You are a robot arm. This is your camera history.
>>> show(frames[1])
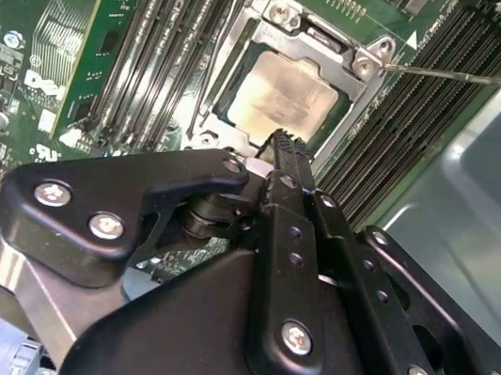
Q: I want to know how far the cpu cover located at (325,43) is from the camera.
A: 164 millimeters.
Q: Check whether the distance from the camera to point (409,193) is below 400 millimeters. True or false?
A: True.
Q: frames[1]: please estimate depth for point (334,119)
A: 185 millimeters.
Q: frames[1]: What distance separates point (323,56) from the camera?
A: 166 millimeters.
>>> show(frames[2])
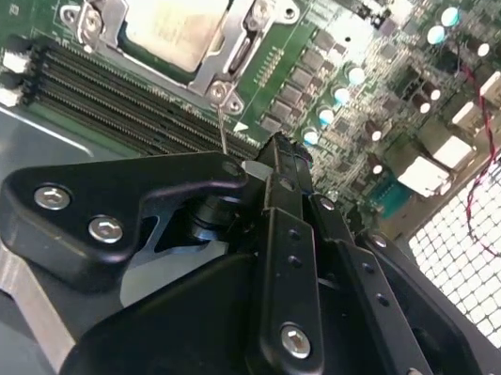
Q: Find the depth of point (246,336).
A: 67 millimeters.
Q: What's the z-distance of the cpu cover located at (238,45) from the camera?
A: 182 millimeters.
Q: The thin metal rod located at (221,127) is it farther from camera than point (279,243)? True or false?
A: True.
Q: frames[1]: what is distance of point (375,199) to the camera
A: 213 millimeters.
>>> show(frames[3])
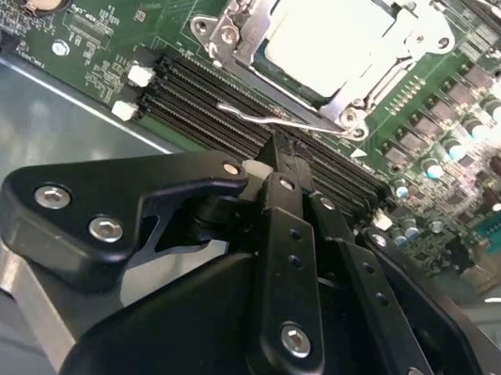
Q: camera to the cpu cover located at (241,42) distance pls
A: 164 millimeters.
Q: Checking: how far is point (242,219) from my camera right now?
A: 112 millimeters.
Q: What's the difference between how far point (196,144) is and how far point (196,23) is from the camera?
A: 35 millimeters.
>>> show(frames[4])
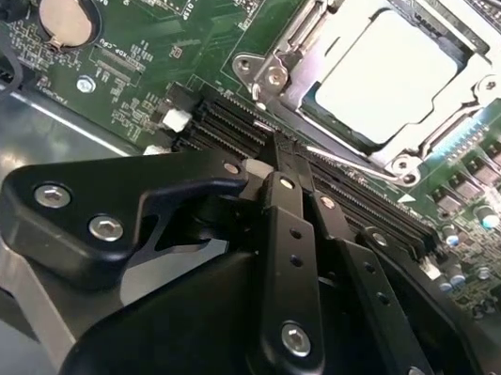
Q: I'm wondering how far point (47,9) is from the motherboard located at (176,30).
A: 48 millimeters.
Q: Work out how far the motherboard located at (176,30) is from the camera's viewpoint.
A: 144 millimeters.
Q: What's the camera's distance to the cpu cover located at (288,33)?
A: 136 millimeters.
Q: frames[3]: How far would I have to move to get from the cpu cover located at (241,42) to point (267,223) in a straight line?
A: 103 millimeters.
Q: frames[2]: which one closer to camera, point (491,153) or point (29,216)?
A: Point (29,216).
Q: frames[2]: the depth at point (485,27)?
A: 177 millimeters.
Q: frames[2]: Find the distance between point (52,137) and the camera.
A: 211 millimeters.
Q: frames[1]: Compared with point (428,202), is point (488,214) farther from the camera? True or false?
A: False.
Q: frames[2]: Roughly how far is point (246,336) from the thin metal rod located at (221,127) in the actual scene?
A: 157 millimeters.
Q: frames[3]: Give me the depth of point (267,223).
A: 93 millimeters.
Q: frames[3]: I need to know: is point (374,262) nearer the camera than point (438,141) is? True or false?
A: True.
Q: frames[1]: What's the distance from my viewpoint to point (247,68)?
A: 170 millimeters.
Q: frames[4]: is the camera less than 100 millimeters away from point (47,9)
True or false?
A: False.
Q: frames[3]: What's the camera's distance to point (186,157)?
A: 105 millimeters.
